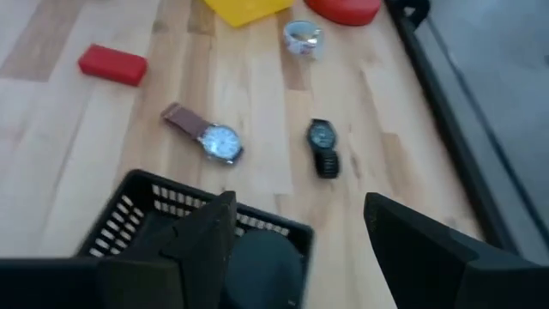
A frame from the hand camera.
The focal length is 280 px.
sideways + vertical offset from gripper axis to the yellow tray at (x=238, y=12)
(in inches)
2.6 inches left / 4.3 inches up.

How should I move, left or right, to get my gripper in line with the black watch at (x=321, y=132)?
Right.

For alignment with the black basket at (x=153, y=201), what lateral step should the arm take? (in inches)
4.5 inches left.

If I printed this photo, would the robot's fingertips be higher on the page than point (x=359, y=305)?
Yes.

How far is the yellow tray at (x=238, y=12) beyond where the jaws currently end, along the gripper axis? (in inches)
14.4 inches.

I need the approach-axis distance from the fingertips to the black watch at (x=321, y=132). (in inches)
8.6 inches.

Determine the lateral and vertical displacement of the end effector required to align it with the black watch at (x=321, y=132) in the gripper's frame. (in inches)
1.7 inches right / 1.3 inches down.

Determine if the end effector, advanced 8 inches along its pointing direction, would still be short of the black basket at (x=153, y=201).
No.

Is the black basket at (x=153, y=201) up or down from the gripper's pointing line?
Down.

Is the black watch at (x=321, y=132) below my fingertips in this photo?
No.

